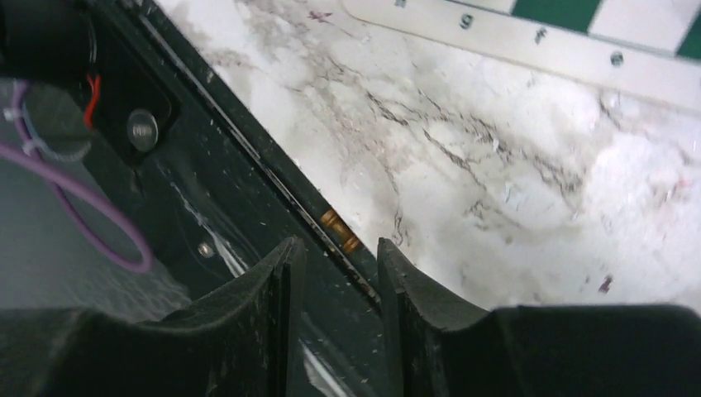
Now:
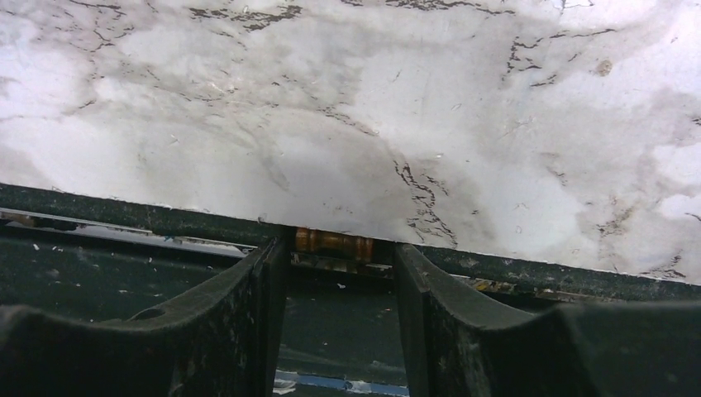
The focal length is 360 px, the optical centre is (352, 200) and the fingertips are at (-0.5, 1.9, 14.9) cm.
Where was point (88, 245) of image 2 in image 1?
[232, 140]
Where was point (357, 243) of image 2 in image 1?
[349, 240]
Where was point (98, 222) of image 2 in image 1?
[239, 133]
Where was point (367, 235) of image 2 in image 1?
[359, 236]
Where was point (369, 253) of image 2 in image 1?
[351, 247]
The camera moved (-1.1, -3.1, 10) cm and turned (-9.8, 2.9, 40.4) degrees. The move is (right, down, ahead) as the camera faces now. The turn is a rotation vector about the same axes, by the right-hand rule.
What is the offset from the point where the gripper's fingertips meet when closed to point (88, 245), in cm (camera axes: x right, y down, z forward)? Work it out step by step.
In image 1: (232, 140)
Lens distortion: small
With the camera's turn undone = (232, 140) rotated by (9.8, -2.9, -40.4) degrees = (178, 182)
Parallax in x = 178 - 88 = 90 px
Pixels from centre = 178 - 352 = -174 px
Depth = (focal length * move right - pixels from centre * move ahead) / parallax = (360 * (-1.1) - (-174) * 10) / 90 = (-396 - (-1740)) / 90 = 1344 / 90 = 14.9 cm
Right of the camera ~ -11.1 cm
Down from the camera ~ 1.9 cm
From the fingertips = (right, down, depth) - fingertips = (-11.1, 1.9, 14.9) - (-0.5, 1.9, 14.9) = (-10.6, 0.0, 0.0) cm
Would the fingertips close on that exact spot? no
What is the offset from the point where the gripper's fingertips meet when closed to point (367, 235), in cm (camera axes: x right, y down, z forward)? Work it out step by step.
In image 1: (359, 236)
Lens distortion: small
With the camera's turn undone = (359, 236) rotated by (9.8, -2.9, -40.4) degrees = (343, 172)
Parallax in y = 172 - 235 = -63 px
Pixels from centre = 172 - 200 = -28 px
Depth = (focal length * move down - pixels from centre * move ahead) / parallax = (360 * (-3.1) - (-28) * 10) / (-63) = (-1116 - (-280)) / (-63) = -836 / (-63) = 13.3 cm
Right of the camera = (x - centre x) * depth / focal length = (367 - 352) * 13.3 / 360 = 0.6 cm
Down from the camera = (y - centre y) * depth / focal length = (235 - 200) * 13.3 / 360 = 1.3 cm
From the fingertips = (right, down, depth) - fingertips = (0.6, 1.3, 13.3) - (-0.5, 1.9, 14.9) = (1.1, -0.6, -1.6) cm
Would the fingertips close on that exact spot? maybe
